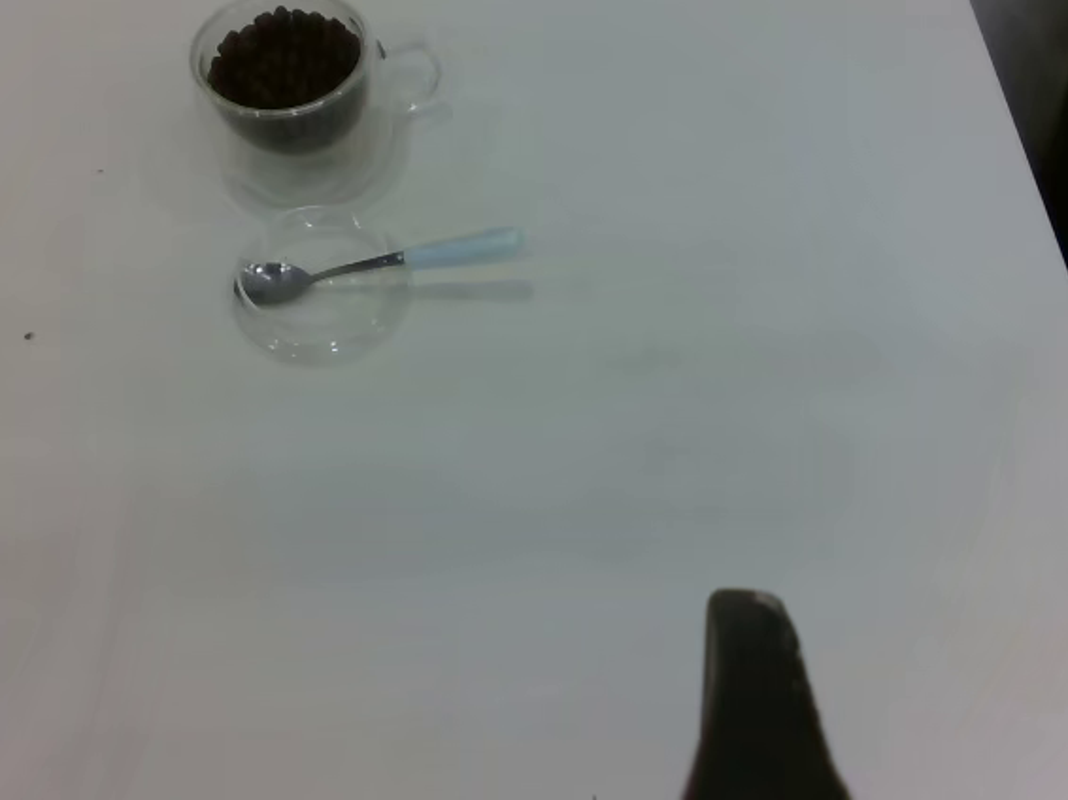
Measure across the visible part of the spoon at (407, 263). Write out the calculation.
True size ≈ 14.3 cm
Edges: (234, 288), (520, 247)
Size in the image = sqrt((520 - 234)^2 + (288 - 247)^2) = 289 px
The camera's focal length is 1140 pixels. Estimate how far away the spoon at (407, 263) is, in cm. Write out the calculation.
Distance from the camera = focal length * true size / size in the image = 1140 * 14.3 / 289 = 56.4 cm
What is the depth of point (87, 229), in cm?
59.8
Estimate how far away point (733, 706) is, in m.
0.098
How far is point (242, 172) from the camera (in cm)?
61.4
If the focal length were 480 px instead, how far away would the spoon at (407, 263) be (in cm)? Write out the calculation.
Distance from the camera = focal length * true size / size in the image = 480 * 14.3 / 289 = 23.8 cm
